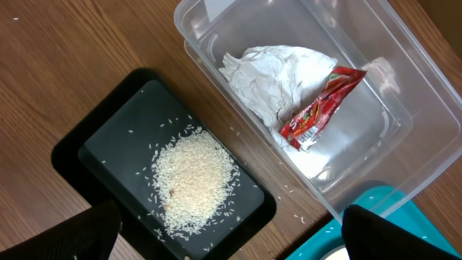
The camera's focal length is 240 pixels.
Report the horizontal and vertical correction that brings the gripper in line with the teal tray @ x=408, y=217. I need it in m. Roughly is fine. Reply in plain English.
Just 0.27m to the right and 0.21m down.
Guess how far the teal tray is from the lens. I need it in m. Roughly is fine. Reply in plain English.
The depth is 0.36m.
